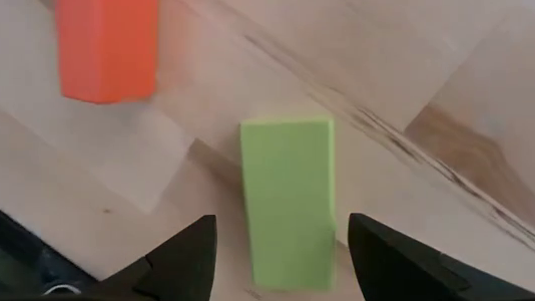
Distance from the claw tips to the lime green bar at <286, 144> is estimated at 28 mm.
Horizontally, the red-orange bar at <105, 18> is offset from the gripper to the left.
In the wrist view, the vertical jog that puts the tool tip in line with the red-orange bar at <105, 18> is 64 mm up.
